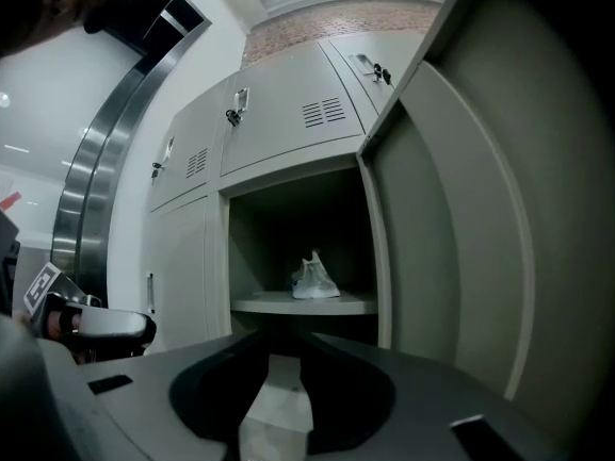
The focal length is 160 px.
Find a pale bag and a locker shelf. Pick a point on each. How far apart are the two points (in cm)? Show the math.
Pale bag: pixel (314, 278), depth: about 30.5 cm
Locker shelf: pixel (278, 302), depth: about 27.6 cm
Offset across the image: about 7.9 cm
Depth offset = 30.5 - 27.6 = 2.9 cm
Straight-line distance = sqrt(offset across the image^2 + depth offset^2) = sqrt(7.9^2 + 2.9^2) = 8.4 cm
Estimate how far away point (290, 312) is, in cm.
26.6
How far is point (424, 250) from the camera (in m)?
0.117
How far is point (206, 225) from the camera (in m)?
0.284
